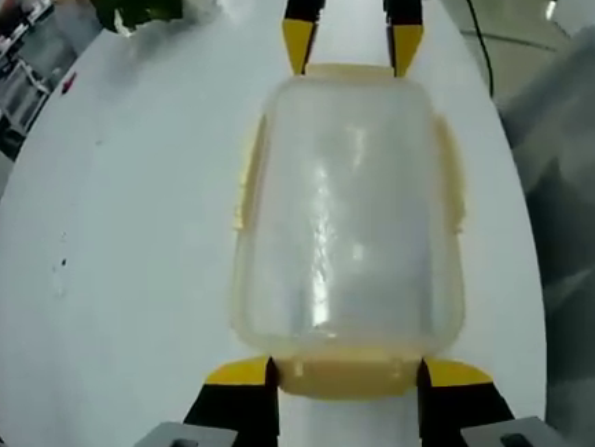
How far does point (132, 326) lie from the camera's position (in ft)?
0.88

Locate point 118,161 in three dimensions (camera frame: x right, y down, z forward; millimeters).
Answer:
(-275, -90, 376)

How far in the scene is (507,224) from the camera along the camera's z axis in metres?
0.22

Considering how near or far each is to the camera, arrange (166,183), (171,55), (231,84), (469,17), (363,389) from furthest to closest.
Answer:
1. (469,17)
2. (171,55)
3. (231,84)
4. (166,183)
5. (363,389)

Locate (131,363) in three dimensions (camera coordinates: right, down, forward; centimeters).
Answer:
(-18.7, 14.7, 25.3)

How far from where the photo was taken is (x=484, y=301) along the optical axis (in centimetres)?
20.4

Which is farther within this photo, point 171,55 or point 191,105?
point 171,55

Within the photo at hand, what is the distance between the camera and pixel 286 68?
368 millimetres

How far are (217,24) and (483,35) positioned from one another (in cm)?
194.5

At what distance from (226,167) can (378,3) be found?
1.376 ft

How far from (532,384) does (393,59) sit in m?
0.29

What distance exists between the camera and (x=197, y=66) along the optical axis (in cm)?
42.5

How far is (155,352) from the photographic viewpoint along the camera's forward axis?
9.91 inches

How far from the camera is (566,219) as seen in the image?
195 millimetres

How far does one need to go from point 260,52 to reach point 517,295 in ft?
1.52

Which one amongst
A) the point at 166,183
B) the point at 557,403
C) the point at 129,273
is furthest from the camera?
the point at 166,183

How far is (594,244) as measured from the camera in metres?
0.16

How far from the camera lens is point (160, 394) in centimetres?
23.4

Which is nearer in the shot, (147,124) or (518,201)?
(518,201)

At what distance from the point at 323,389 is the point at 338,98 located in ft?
0.59

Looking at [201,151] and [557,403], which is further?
[201,151]

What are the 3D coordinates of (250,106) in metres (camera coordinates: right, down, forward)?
(-0.063, -0.147, 0.349)

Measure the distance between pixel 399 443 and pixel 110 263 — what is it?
0.36 m
